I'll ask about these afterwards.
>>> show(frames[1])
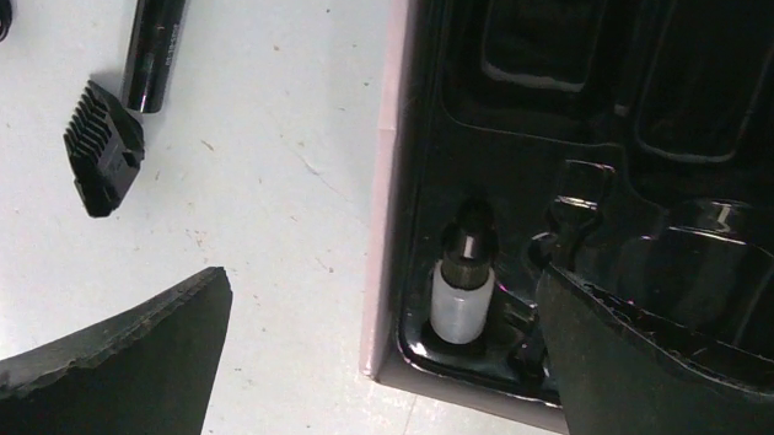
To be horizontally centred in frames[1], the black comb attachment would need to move right.
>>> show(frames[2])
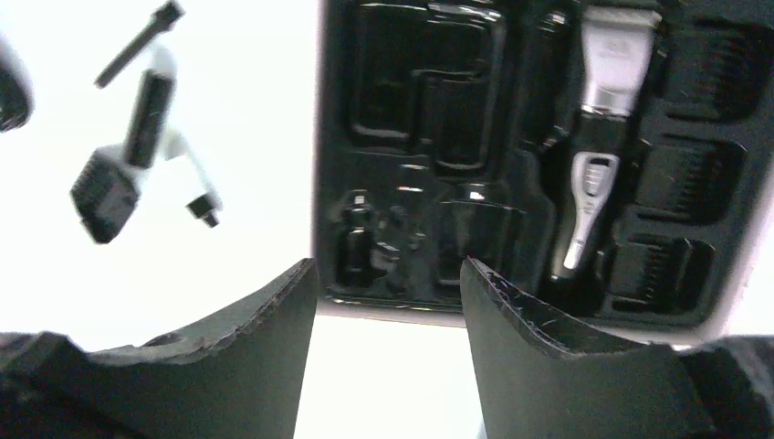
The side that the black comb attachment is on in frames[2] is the right.
